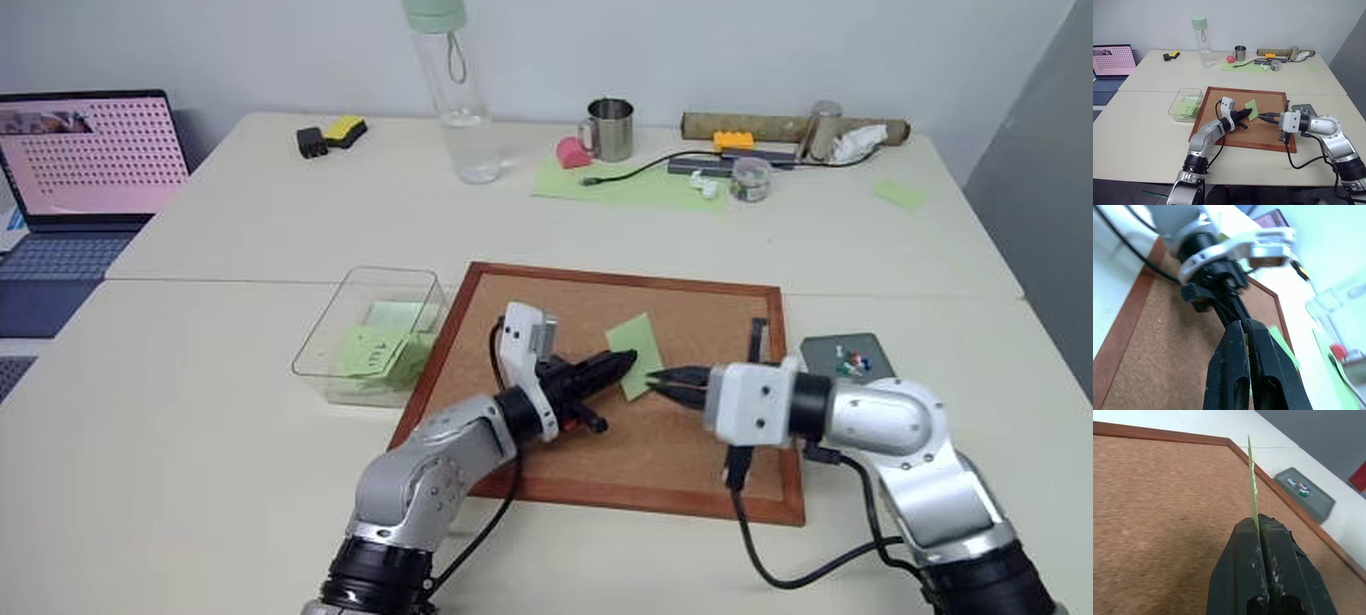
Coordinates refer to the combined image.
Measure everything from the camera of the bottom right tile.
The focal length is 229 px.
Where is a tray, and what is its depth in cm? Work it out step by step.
Pixel: (1312, 500)
Endpoints: (1284, 470), (1328, 514)
Size in pixels = sqrt((1328 - 1284)^2 + (514 - 470)^2) = 62 px
Physical size ≈ 9.9 cm
Depth = focal length * physical size / size in pixels = 229 * 9.9 / 62 = 36.6 cm
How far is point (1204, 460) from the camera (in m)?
0.248
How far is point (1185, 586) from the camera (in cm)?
12.4
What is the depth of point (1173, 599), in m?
0.115
